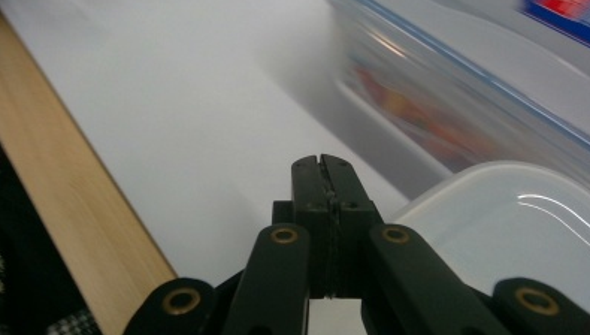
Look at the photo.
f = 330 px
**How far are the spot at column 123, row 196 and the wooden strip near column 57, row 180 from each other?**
About 53 millimeters.

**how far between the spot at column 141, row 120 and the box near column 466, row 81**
About 205 millimeters.

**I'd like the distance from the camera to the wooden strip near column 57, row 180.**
About 201 millimeters.

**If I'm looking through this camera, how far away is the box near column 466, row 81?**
About 204 millimeters.

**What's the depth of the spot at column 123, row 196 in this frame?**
About 186 millimeters.

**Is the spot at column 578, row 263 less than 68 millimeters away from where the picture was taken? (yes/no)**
No.

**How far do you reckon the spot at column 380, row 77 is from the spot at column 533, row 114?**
About 91 millimeters.

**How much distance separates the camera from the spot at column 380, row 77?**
About 208 millimeters.

